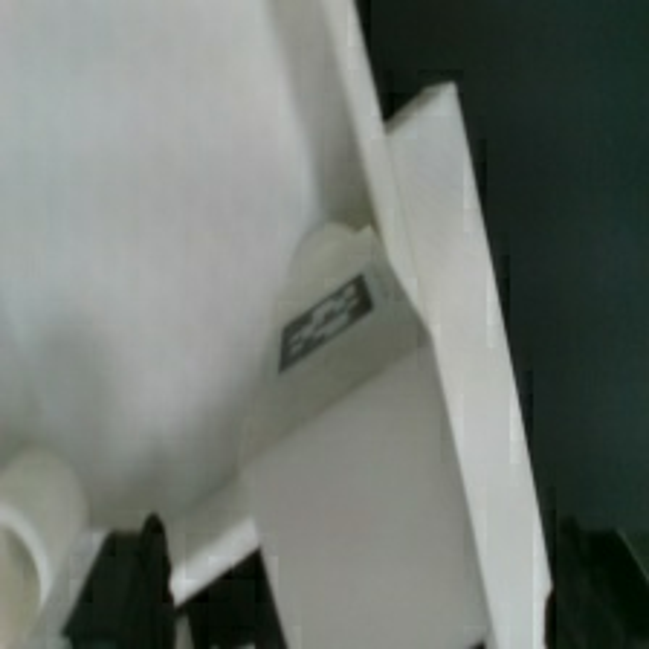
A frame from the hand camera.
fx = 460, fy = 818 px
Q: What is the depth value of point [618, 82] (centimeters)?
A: 16.0 centimeters.
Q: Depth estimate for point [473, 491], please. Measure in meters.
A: 0.148 meters.
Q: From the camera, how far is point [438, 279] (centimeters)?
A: 13.7 centimeters.
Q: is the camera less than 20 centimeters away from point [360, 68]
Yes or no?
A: Yes.
